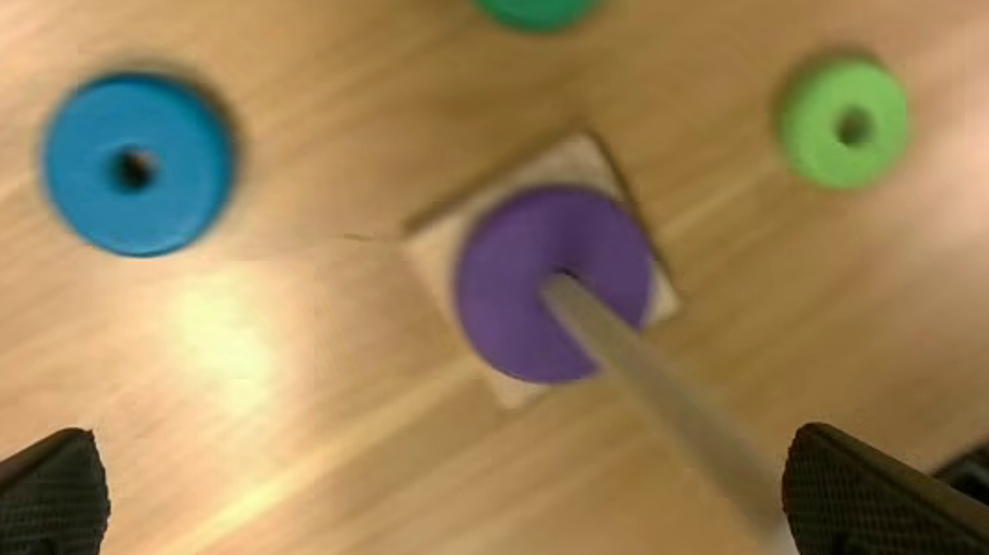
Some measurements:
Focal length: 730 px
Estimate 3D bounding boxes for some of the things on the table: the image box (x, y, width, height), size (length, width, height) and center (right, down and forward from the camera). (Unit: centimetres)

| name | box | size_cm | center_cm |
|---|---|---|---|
| blue ring | [43, 72, 194, 185] | [6.4, 6.2, 1.9] | [-12.8, -4.2, 25.3] |

